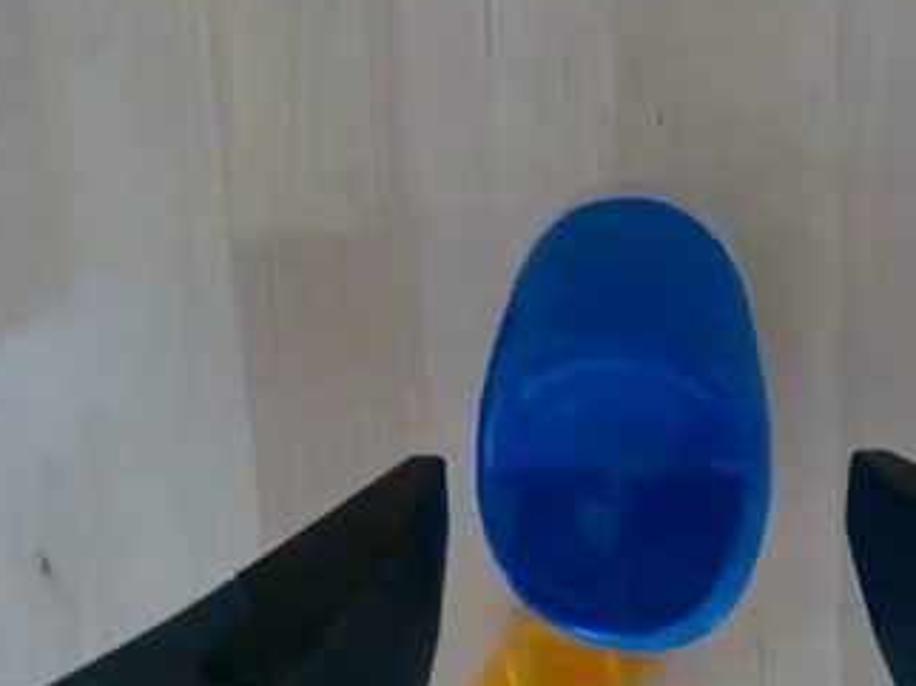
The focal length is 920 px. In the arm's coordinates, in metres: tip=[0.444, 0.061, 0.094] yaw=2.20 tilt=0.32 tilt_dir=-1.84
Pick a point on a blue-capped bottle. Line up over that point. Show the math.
Blue-capped bottle: pixel (624, 419)
Spot straight below the gripper: (653, 494)
Error right in the picture ≈ -0.003 m
Error up in the picture ≈ 0.010 m
Picture right, in the arm's axes = (cos(yaw), sin(yaw)) = (cos(2.20), sin(2.20)) = (-0.589, 0.808)
Picture up, in the arm's axes = (-sin(yaw), cos(yaw)) = (-0.808, -0.589)
Move = error right × picture right + error up × picture up = -0.003 × (-0.589, 0.808) + 0.010 × (-0.808, -0.589) = (-0.006, -0.008) m
Goal = tip + move = (0.444, 0.061) + (-0.006, -0.008) = (0.438, 0.053) m
Length of the move = √((-0.006)² + (-0.008)²) = 0.010 m
Lined up before moving (within 0.02 m)? 0.010 < 0.02, so yes
